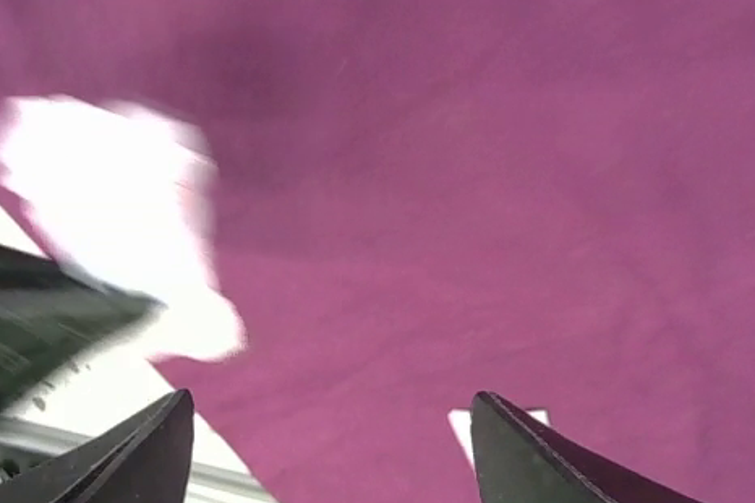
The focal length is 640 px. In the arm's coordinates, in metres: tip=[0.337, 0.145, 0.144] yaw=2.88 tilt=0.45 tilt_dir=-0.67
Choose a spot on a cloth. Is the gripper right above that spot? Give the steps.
Cloth: pixel (530, 163)
Spot straight below the gripper: (477, 168)
Error right in the picture: about 0.019 m
Error up in the picture: about 0.006 m
Picture right, in the arm's axes = (cos(yaw), sin(yaw)) = (cos(2.88), sin(2.88)) = (-0.966, 0.259)
Picture up, in the arm's axes = (-sin(yaw), cos(yaw)) = (-0.259, -0.966)
Move = error right * picture right + error up * picture up = 0.019 * (-0.966, 0.259) + 0.006 * (-0.259, -0.966) = (-0.020, -0.001) m
New position = tip + move = (0.337, 0.145) + (-0.020, -0.001) = (0.317, 0.144) m
Length of the move = sqrt((-0.020)^2 + (-0.001)^2) = 0.02002 m
Lined up (within 0.02 m)? 0.02002 >= 0.02, so no
